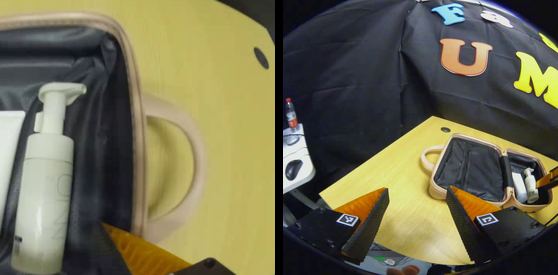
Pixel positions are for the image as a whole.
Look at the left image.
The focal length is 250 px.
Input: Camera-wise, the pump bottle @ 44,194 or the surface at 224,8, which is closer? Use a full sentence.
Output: Of the pump bottle @ 44,194 and the surface at 224,8, the camera is closer to the pump bottle @ 44,194.
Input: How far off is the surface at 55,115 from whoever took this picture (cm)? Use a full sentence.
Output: The distance from the camera to the surface at 55,115 is 19.8 centimetres.
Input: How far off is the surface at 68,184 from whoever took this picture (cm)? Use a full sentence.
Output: The distance between the lens and the surface at 68,184 is 18.3 centimetres.
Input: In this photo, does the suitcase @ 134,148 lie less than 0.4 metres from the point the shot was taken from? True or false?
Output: True.
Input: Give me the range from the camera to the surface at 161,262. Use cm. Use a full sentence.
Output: Along the camera's viewing axis, the surface at 161,262 is 10.6 centimetres out.
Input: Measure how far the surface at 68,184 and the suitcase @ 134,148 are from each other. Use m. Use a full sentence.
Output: The estimated distance from the suitcase @ 134,148 to the surface at 68,184 is 0.061 metres.
